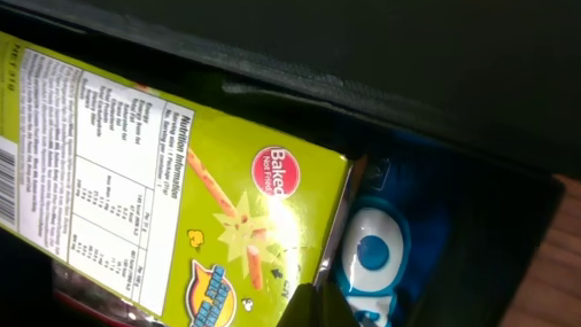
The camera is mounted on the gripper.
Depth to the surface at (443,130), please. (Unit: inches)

2.9 inches

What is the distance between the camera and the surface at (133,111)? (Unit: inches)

4.7 inches

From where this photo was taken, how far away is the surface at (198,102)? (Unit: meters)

0.113 meters

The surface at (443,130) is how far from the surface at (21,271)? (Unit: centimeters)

20.6 centimeters

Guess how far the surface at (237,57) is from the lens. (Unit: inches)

3.4 inches

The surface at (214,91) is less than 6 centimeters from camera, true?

No

